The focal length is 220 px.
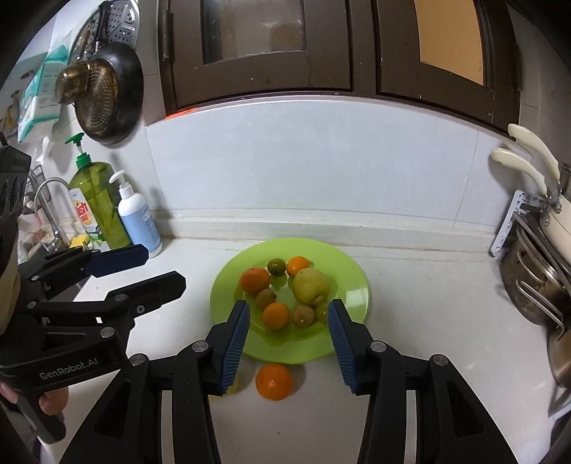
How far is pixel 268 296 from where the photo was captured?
0.282m

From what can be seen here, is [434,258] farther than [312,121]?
Yes

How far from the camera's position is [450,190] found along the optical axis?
30.6cm

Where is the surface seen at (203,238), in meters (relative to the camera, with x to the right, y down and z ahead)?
(-0.178, -0.015, 0.437)

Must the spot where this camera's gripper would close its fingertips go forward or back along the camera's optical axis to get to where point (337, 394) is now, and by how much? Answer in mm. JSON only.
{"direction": "forward", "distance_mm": 71}

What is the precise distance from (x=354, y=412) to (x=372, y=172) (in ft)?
1.093

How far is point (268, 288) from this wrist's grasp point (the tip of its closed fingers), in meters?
0.198

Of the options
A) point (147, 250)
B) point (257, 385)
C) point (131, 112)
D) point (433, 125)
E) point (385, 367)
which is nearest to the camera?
point (385, 367)

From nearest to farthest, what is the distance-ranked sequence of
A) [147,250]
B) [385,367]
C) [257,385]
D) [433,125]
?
[385,367]
[147,250]
[257,385]
[433,125]

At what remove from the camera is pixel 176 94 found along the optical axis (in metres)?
0.323

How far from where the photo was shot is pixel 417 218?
0.354 m

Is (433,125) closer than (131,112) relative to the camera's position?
Yes

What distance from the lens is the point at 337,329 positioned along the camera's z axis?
0.096m

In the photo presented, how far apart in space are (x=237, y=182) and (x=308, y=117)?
0.165m

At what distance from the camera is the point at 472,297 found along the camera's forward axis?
0.895 ft

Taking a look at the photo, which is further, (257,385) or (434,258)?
(434,258)

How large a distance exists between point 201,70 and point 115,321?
43.0 cm

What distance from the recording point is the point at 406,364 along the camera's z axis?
6.6 centimetres

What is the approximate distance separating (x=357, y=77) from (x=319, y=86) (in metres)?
0.068

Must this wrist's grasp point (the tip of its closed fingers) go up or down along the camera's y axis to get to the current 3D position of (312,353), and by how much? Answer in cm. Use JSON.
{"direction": "down", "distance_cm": 8.5}

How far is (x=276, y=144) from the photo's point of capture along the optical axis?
1.035ft

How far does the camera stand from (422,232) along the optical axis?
35.3cm

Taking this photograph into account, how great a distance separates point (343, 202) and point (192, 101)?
35.1 centimetres

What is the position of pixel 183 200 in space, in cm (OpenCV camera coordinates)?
(-21.3, -9.1, 40.6)

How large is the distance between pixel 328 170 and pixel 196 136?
0.230 meters

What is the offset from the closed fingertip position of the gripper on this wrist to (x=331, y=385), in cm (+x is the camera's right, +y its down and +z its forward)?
(4.7, 12.1, 8.0)

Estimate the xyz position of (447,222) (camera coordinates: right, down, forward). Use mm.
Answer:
(309, -44, 345)
